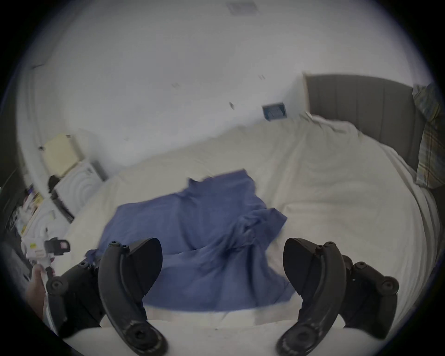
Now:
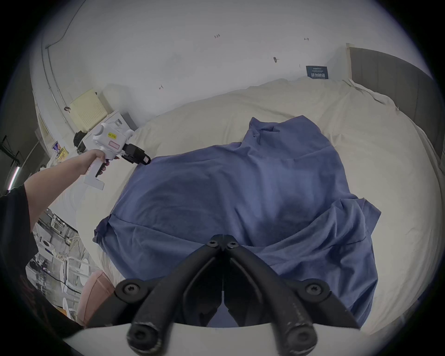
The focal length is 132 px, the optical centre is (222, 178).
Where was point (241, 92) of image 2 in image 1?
[199, 146]
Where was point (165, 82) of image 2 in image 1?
[130, 133]
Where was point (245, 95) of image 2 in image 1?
[201, 152]
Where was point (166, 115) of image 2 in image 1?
[131, 169]
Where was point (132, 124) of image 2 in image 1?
[102, 173]
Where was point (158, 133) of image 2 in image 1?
[121, 194]
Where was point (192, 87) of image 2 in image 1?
[154, 139]
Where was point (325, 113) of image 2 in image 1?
[276, 170]
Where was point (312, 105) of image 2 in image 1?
[263, 162]
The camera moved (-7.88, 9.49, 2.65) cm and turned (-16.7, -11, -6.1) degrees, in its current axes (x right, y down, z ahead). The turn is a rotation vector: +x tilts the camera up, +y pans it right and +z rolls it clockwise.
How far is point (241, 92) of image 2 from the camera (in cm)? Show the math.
Same point in image 1: (199, 146)
Lens distortion: too large to triangulate
Depth by eye: about 68.1 cm
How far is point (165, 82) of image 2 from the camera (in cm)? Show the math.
Same point in image 1: (130, 133)
Lens distortion: too large to triangulate
Depth by eye: about 89.8 cm
